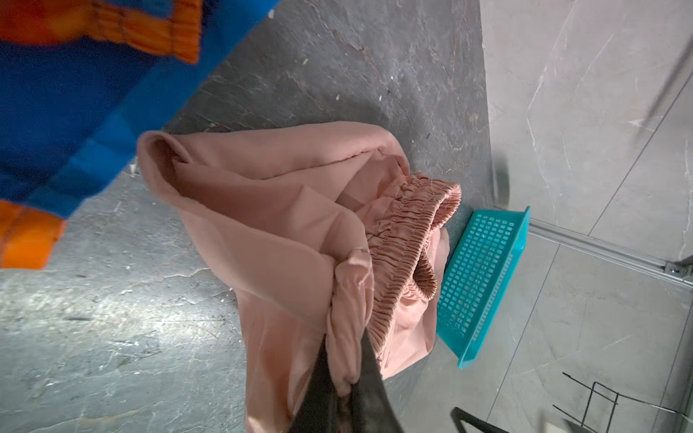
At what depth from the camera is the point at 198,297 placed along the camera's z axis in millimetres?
173

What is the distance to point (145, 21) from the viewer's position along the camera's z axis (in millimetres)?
78

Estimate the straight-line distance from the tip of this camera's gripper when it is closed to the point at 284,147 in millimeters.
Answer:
128

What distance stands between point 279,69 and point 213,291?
0.510 ft

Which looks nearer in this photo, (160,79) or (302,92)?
(160,79)

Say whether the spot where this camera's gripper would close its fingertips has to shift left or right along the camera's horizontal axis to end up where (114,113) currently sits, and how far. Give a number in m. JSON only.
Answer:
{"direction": "left", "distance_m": 0.089}

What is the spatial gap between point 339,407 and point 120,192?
5.67 inches

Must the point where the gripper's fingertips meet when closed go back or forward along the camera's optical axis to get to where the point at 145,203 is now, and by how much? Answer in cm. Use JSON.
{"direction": "forward", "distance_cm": 4.1}

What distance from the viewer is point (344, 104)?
21.4cm

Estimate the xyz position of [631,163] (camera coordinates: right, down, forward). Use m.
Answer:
(0.504, -0.072, 0.427)

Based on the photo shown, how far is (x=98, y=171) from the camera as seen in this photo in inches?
3.71

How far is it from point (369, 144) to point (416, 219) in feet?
0.261

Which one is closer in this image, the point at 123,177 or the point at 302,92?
the point at 123,177

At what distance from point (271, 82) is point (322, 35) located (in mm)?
55

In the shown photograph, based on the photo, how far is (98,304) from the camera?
134 mm

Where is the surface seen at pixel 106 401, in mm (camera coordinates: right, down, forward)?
(-149, 113, 151)

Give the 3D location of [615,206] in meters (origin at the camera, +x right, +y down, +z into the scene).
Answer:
(0.591, -0.002, 0.530)

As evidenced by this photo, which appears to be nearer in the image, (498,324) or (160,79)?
(160,79)

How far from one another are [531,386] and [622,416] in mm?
160

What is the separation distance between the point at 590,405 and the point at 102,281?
92.6 centimetres

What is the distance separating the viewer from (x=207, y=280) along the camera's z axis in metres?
0.173

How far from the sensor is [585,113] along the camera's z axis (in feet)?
1.305

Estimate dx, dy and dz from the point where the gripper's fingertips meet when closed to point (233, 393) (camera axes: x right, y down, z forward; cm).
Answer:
(-10.2, 10.9, 12.8)

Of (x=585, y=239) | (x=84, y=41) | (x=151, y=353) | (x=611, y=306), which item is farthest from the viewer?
(x=585, y=239)

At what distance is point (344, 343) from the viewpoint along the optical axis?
7.3 cm

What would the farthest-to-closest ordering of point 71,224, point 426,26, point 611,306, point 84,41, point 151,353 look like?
point 611,306 > point 426,26 > point 151,353 > point 71,224 > point 84,41

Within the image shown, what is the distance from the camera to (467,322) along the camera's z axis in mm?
495
